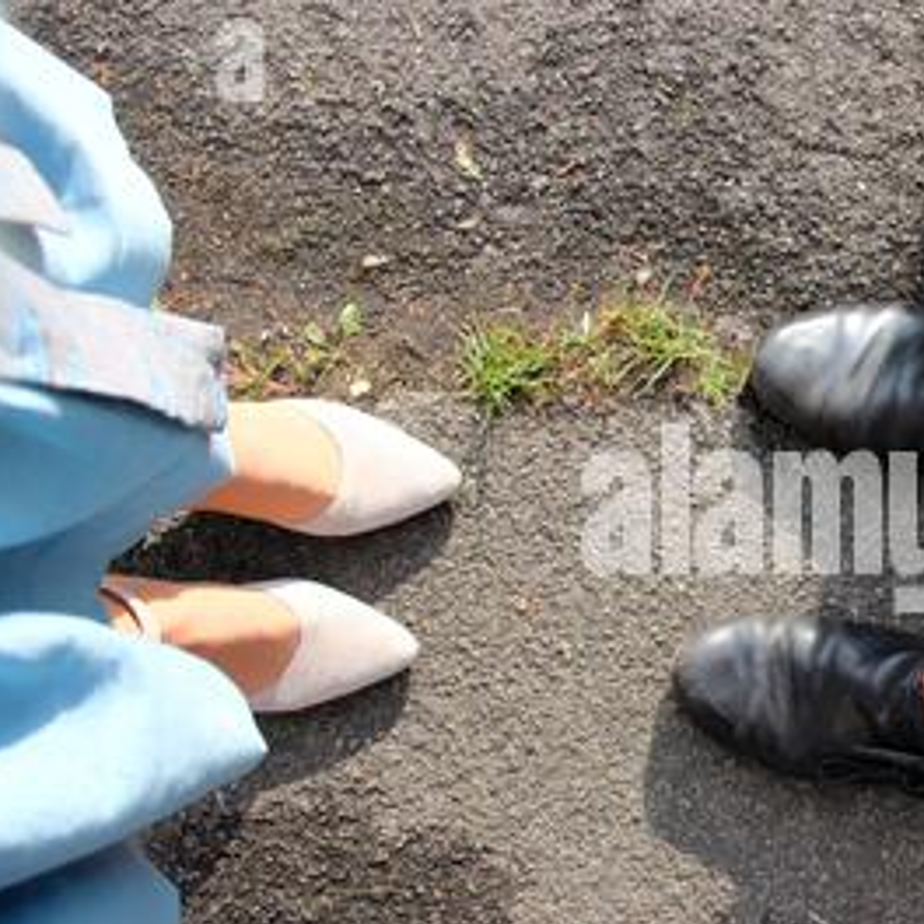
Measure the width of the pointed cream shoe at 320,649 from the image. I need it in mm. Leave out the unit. 89
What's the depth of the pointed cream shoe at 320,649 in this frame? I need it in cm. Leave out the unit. 158.8
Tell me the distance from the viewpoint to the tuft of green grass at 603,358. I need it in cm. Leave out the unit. 165.0
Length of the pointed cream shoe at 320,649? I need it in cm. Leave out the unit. 21.8
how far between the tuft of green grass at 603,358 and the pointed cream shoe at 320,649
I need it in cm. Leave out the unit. 28.7
